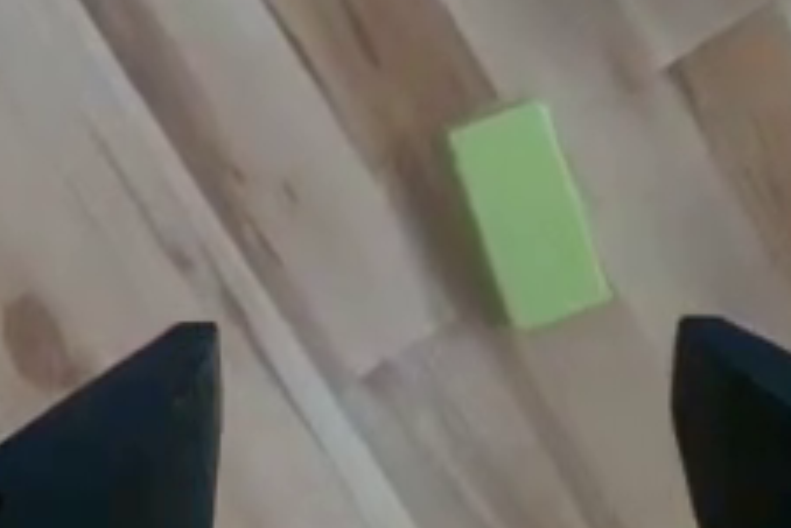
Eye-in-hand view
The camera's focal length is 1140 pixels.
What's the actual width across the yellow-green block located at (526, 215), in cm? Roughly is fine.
Best guess: 3 centimetres.

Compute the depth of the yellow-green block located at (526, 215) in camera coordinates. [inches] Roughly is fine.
Its depth is about 13 inches.

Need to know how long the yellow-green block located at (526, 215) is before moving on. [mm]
Looks like 60 millimetres.

